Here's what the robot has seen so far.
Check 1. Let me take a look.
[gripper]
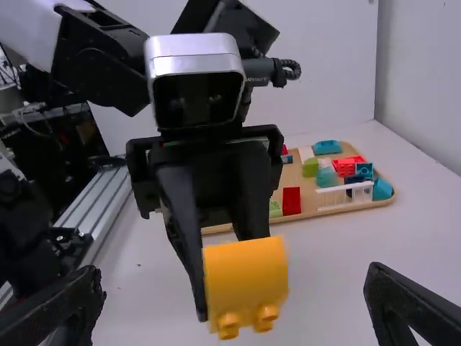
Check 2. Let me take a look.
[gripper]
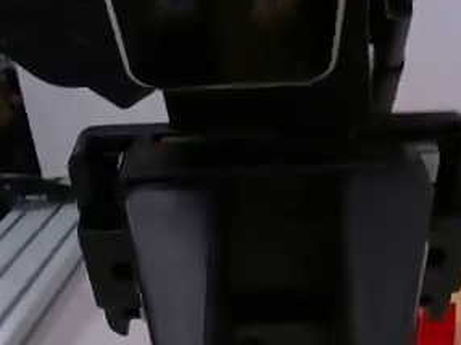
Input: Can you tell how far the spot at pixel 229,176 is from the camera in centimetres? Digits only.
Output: 14.2
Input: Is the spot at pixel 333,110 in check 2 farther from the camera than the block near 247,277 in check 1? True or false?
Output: True.
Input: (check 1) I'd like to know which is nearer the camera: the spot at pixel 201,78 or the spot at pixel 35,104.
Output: spot at pixel 201,78
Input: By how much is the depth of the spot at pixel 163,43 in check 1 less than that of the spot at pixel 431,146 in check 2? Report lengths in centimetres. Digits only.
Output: 4.1
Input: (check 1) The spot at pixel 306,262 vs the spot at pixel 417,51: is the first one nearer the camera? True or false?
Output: True.
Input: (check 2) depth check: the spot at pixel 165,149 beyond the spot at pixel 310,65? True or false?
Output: True.
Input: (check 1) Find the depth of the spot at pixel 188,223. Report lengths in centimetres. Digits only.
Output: 14.1
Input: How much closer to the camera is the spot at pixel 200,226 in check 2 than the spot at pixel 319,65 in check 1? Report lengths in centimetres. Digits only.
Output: 59.6
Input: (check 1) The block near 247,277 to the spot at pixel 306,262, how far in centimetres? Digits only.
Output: 33.2
